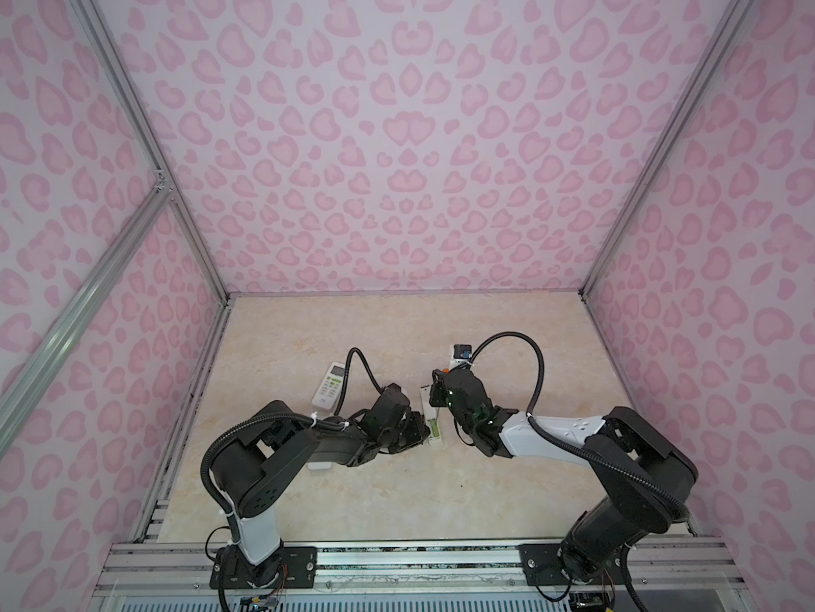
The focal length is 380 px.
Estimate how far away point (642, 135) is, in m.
0.89
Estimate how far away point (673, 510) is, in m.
0.45
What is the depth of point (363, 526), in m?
0.80
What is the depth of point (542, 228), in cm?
109.5
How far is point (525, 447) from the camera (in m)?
0.62
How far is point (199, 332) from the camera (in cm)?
113.7
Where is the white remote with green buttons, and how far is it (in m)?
(331, 383), 1.001 m
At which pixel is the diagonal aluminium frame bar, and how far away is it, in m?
(5, 410), 0.535 m
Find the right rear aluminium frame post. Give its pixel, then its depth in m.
(668, 136), 0.870 m
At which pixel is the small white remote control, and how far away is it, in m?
(327, 465), 0.882 m
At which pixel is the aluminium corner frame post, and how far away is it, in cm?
(124, 88), 77.3 cm
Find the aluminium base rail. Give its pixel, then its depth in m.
(341, 565), 0.763 m
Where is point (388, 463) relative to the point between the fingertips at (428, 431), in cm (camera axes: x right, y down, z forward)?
-9.5, 6.6, -2.6
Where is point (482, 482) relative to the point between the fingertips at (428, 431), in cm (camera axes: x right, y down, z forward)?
11.5, 9.8, -5.6
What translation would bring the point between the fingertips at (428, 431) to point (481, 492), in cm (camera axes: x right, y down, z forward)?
11.0, 11.7, -6.5
